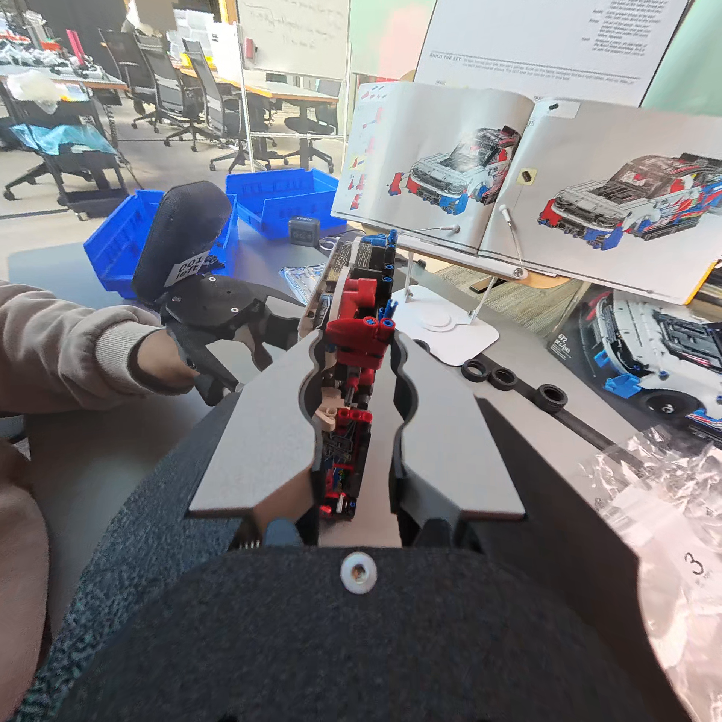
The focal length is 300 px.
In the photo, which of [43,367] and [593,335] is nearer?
[43,367]

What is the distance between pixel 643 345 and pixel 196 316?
1.836 ft

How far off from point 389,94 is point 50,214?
3.037 m

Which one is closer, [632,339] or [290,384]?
[290,384]

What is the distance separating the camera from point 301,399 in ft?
0.302

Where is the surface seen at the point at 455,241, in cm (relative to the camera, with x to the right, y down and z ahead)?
(14.1, -17.7, 45.0)

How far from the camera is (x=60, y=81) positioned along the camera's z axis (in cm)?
189.9

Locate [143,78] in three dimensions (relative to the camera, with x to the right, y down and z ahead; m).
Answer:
(-2.901, -3.773, 4.039)

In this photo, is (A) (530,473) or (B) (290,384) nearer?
(A) (530,473)

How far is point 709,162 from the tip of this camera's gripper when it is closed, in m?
0.478

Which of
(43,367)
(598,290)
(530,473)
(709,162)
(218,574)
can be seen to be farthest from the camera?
(598,290)

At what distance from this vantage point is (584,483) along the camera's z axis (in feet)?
1.265

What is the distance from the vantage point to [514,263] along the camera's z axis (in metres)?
0.437

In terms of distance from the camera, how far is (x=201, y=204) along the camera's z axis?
0.192m

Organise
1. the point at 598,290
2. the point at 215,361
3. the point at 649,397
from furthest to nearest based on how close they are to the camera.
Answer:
1. the point at 598,290
2. the point at 649,397
3. the point at 215,361

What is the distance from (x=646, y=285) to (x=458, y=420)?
18.53 inches

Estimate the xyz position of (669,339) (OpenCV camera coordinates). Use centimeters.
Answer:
(40.5, -2.8, 39.8)

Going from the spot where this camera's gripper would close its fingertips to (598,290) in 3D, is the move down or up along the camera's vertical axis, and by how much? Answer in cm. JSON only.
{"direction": "up", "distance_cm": 9.4}

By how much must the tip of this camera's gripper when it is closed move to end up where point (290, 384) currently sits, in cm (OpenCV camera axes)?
(-2.3, 2.2, -5.5)

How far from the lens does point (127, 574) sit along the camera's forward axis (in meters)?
0.053

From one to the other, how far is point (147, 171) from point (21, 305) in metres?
3.847

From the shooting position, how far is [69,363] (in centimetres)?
27.8

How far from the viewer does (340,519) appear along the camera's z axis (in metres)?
0.327

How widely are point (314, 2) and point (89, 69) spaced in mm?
1688

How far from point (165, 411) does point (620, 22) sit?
2.401 ft

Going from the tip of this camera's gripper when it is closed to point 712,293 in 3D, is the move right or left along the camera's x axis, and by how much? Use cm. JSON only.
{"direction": "right", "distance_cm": 40.9}

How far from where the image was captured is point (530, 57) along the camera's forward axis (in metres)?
0.386
